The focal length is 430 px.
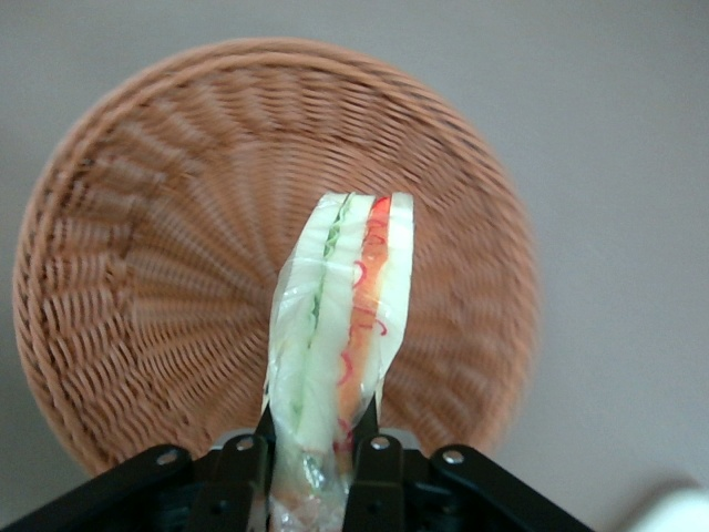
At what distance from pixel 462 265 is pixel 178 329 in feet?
0.616

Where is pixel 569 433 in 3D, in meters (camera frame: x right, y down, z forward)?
(0.153, 0.117, 0.308)

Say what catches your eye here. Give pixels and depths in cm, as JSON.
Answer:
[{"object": "sandwich", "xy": [338, 333], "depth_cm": 14.1}]

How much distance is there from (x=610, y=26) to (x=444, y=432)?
0.923 feet

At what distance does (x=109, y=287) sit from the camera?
272 mm

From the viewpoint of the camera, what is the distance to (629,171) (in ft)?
0.945

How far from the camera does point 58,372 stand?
0.811ft

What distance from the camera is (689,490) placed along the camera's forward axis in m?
0.313

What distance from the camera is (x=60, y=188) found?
23.1 cm

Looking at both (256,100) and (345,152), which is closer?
(256,100)

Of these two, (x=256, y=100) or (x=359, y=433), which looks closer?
(x=359, y=433)

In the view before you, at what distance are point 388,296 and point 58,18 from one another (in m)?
0.290

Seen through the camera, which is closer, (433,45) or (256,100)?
(256,100)

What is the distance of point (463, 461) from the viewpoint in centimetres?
10.6

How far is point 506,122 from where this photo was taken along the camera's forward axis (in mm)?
283

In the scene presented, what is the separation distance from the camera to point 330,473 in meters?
0.126

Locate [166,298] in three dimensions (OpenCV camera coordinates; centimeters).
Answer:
(-12.5, 1.8, 28.0)

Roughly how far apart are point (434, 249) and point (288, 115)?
4.84 inches
